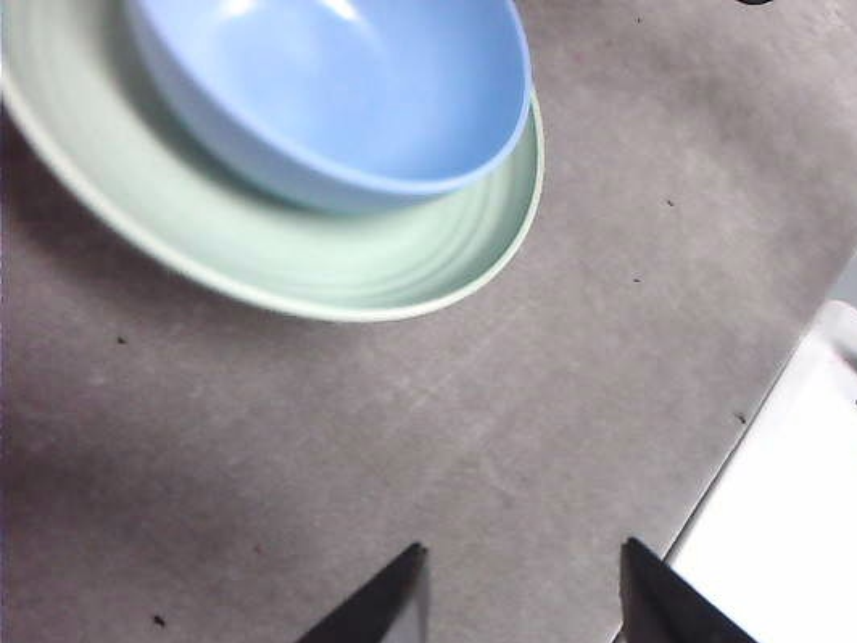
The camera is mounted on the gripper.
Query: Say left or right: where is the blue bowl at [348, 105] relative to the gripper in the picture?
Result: left
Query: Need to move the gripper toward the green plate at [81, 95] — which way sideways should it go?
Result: left
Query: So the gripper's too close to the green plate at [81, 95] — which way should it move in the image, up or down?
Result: down
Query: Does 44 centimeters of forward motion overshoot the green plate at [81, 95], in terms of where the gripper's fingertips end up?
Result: yes
